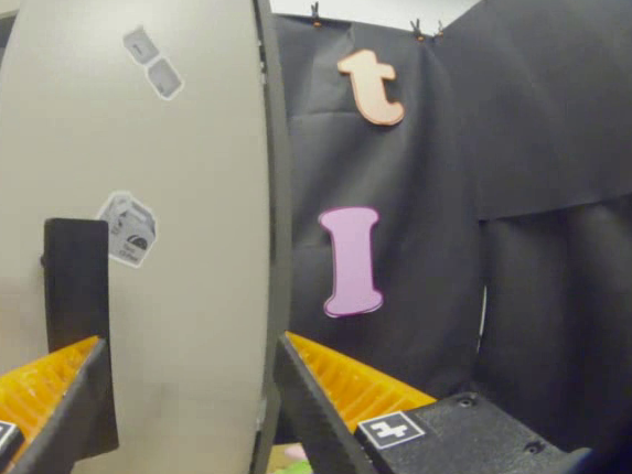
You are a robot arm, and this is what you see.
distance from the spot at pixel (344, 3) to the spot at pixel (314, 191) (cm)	91.6
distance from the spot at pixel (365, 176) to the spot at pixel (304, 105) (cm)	29.0
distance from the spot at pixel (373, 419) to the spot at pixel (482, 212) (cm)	104.5
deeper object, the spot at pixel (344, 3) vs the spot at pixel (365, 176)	spot at pixel (344, 3)
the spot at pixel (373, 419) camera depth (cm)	8.7
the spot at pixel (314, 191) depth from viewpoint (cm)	91.1
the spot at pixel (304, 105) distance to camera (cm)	96.2
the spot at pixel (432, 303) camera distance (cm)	97.9
